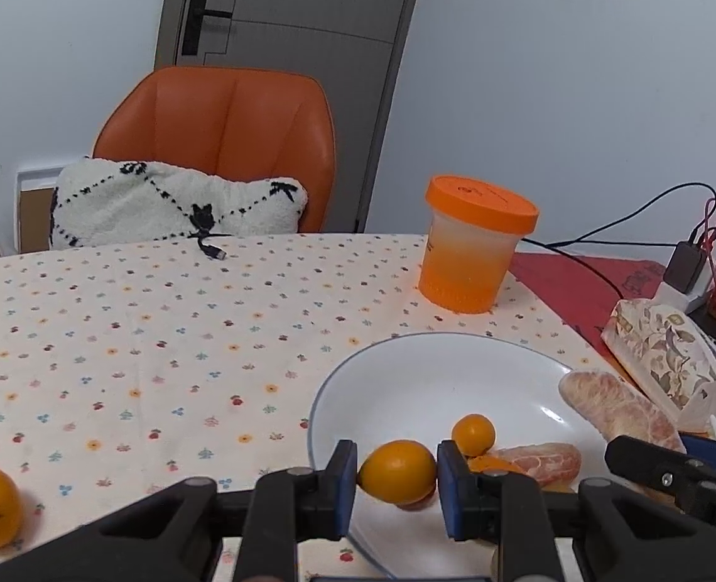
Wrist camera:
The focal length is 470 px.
The image puts the orange-lidded cup seen at 476,247 at a depth of 39 cm.
From the look of it, the smaller orange fruit seen at 472,433 is 24 cm from the camera.
The extra depth of the patterned tissue pack seen at 668,354 over the small orange citrus fruit seen at 397,473 is 19 cm.
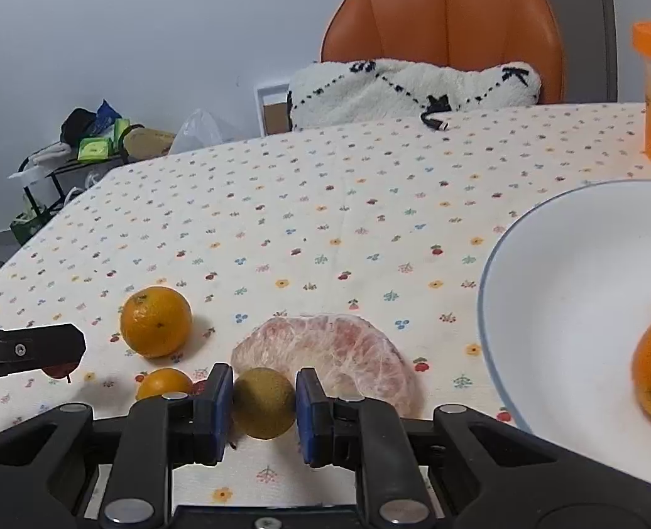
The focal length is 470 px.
The image puts the kiwi seen at 262,402 at a depth of 13 cm.
From the look of it, the bowl seen at 563,251 is 21 cm from the camera.
The extra depth of the spot at pixel 426,365 over the spot at pixel 372,447 is 12 cm.
